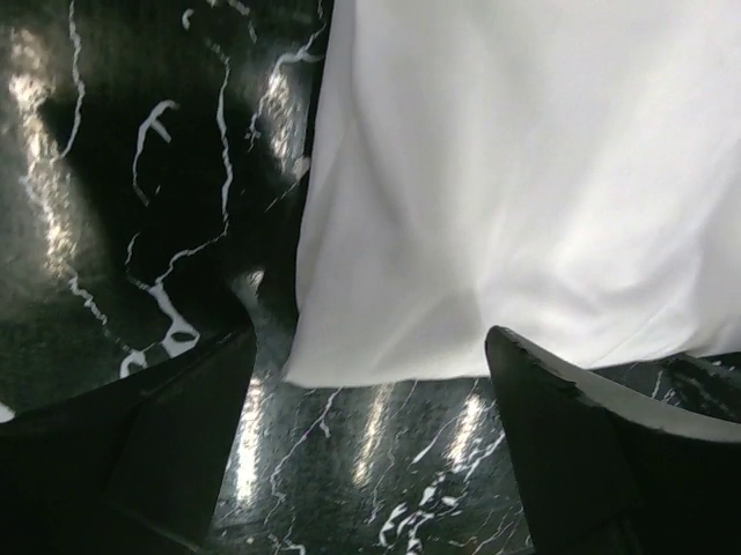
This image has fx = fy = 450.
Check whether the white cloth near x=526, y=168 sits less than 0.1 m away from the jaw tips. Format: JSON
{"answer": true}

